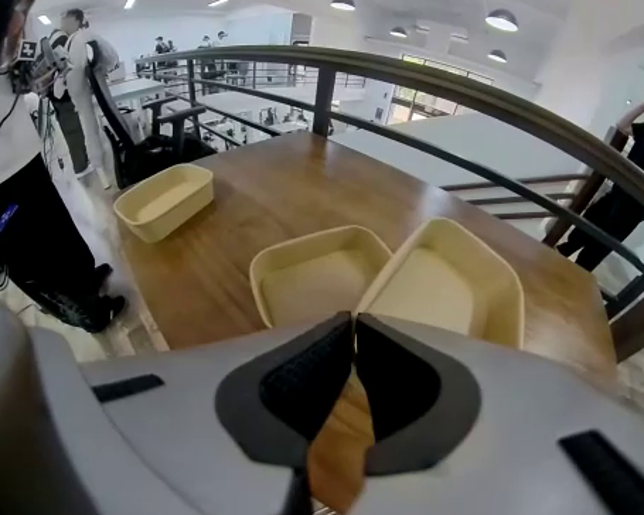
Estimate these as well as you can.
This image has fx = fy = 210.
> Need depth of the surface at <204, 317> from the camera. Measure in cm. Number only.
24.7
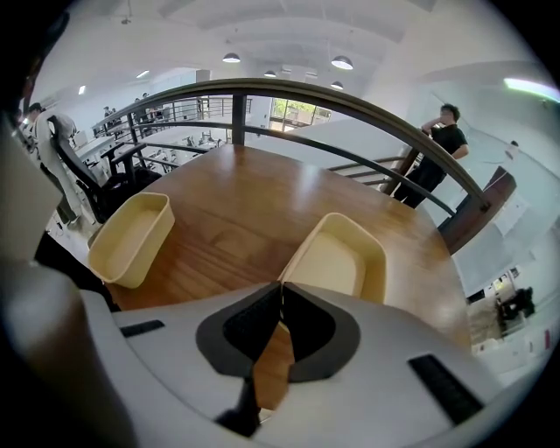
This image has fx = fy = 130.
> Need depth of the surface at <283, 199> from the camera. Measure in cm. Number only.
30.6
